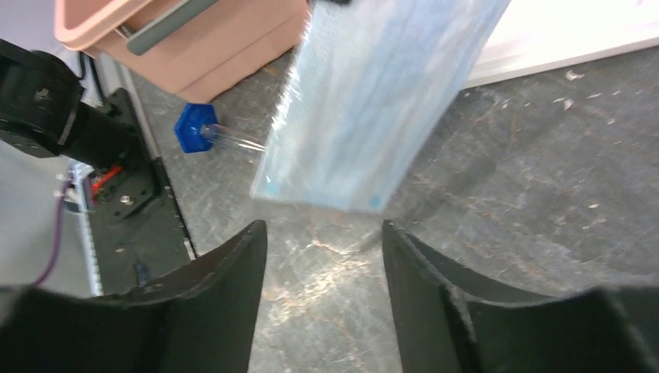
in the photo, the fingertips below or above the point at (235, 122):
below
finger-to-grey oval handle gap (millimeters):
213
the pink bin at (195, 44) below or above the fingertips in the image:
above
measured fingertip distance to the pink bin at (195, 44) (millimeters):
251
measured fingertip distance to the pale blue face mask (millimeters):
88
